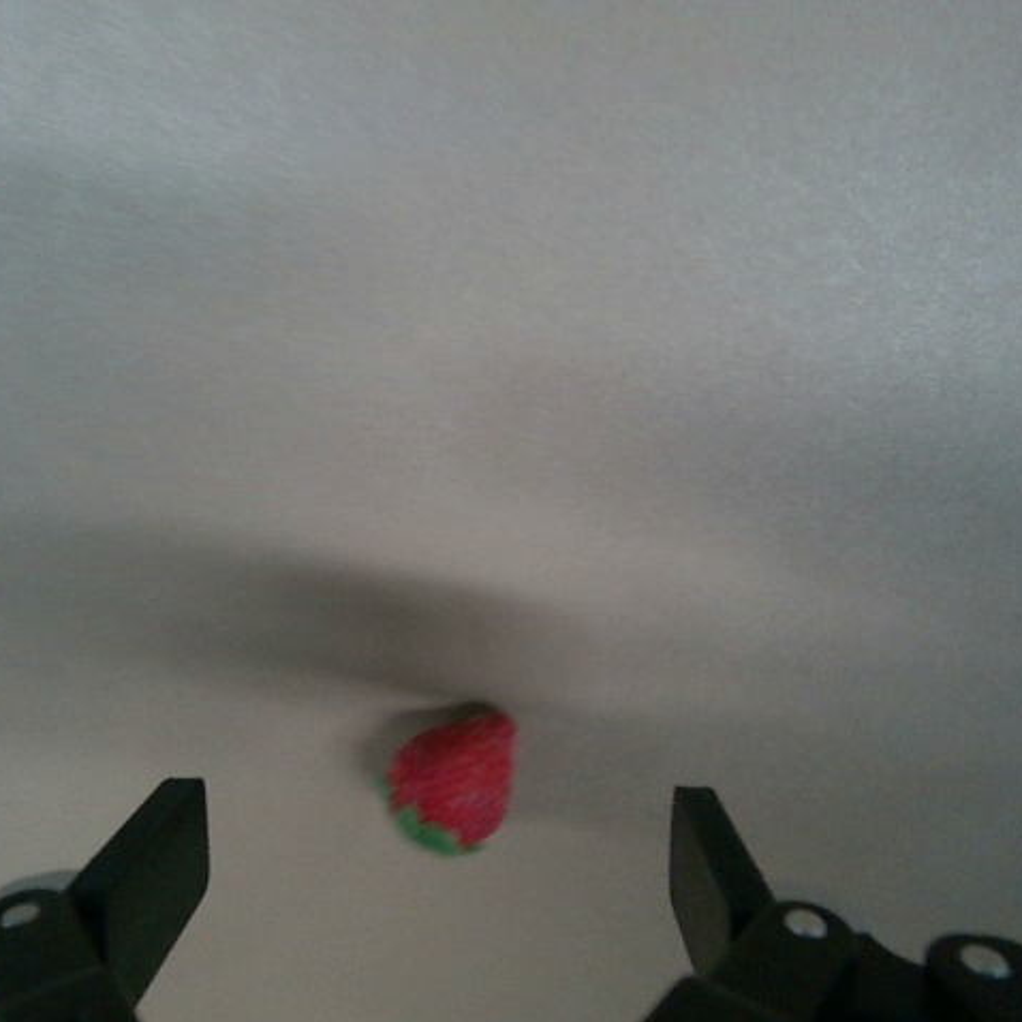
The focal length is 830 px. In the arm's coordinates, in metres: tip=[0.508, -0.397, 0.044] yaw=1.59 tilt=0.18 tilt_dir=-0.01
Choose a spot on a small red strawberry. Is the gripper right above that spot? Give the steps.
Small red strawberry: pixel (450, 779)
Going straight down, the gripper lands at: (450, 728)
Gap right in the picture ≈ 0.000 m
Gap up in the picture ≈ -0.010 m
Picture right, in the arm's axes = (cos(yaw), sin(yaw)) = (cos(1.59), sin(1.59)) = (-0.019, 1.000)
Picture up, in the arm's axes = (-sin(yaw), cos(yaw)) = (-1.000, -0.019)
Move = gap right × picture right + gap up × picture up = 0.000 × (-0.019, 1.000) + (-0.010) × (-1.000, -0.019) = (0.010, 0.000) m
New position = tip + move = (0.508, -0.397) + (0.010, 0.000) = (0.518, -0.397) m
Distance to move = √(0.010² + 0.000²) = 0.010 m
Lined up (within 0.02 m)? 0.010 < 0.02, so yes
